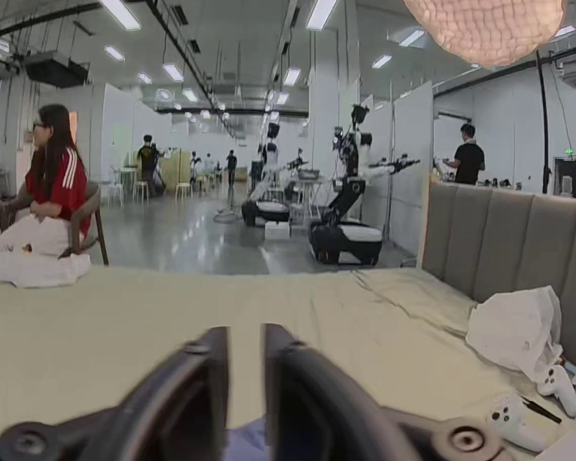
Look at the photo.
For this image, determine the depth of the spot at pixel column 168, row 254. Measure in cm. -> 275.7
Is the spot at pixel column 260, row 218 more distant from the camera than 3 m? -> Yes.
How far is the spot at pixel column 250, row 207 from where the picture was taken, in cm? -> 408.1
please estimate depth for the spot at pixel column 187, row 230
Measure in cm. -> 379.4
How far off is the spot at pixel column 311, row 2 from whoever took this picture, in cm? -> 509.8
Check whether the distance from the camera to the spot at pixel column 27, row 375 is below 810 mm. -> Yes.
